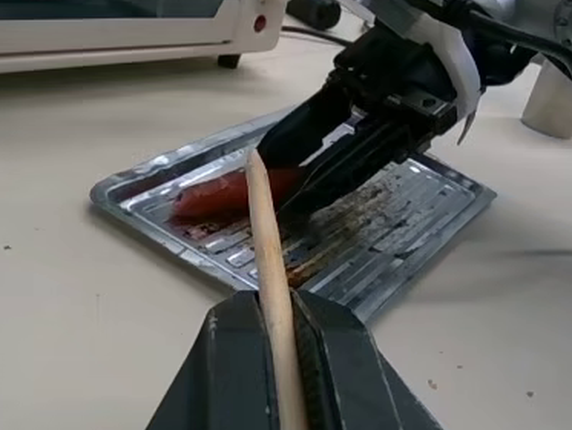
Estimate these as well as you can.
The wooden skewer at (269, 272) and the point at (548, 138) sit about 521 mm from each other.
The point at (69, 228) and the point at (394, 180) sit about 208 mm from each other.
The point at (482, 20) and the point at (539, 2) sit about 69 mm from each other.
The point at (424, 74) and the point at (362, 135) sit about 40 mm from each other.
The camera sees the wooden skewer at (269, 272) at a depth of 105 mm.
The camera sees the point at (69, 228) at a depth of 256 mm.
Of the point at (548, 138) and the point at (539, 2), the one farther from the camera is the point at (548, 138).
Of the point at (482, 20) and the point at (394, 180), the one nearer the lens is the point at (482, 20).
